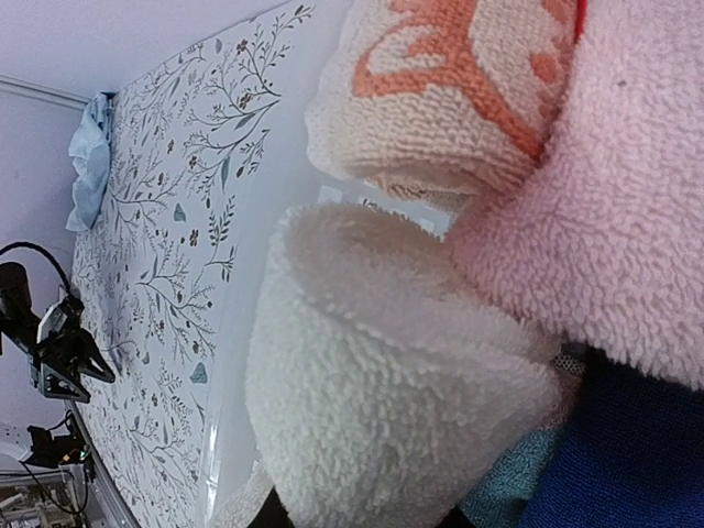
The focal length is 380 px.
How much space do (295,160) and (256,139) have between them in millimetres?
56

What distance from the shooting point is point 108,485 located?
0.518 meters

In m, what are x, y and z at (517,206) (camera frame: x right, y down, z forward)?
(0.031, -0.010, 0.066)

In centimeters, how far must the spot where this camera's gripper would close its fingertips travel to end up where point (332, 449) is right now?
4.1

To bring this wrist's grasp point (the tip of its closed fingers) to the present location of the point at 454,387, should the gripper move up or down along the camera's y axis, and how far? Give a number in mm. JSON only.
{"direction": "up", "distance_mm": 32}

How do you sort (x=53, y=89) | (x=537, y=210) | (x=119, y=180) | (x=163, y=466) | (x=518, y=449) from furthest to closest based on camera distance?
(x=53, y=89) > (x=119, y=180) > (x=163, y=466) > (x=518, y=449) > (x=537, y=210)

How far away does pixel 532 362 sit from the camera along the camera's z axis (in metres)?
0.064

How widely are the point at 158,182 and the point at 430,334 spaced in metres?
0.426

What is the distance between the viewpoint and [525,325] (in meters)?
0.065

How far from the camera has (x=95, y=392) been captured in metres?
0.538

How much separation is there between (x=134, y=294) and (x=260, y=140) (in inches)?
10.95

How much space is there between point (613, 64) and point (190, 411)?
37.6cm

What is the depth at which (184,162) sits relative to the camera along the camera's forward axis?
356mm

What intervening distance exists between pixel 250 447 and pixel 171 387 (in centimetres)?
13.6

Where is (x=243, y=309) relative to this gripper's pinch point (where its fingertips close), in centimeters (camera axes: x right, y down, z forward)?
(-8.4, -1.6, 17.7)

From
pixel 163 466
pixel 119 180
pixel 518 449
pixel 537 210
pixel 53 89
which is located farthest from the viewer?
pixel 53 89

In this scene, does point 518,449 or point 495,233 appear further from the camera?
point 518,449

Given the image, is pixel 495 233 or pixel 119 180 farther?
pixel 119 180

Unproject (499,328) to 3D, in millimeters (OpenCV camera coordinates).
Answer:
(27, 12, 65)

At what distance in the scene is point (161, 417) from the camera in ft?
1.166

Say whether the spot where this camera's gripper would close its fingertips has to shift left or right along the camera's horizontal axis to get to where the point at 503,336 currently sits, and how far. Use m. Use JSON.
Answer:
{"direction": "right", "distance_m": 0.026}

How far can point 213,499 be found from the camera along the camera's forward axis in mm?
288

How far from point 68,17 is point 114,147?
0.277m

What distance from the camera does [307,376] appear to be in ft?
0.202

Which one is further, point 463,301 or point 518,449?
point 518,449

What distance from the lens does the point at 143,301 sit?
0.393 meters

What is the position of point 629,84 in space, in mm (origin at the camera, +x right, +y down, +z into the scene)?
(42, -27, 42)
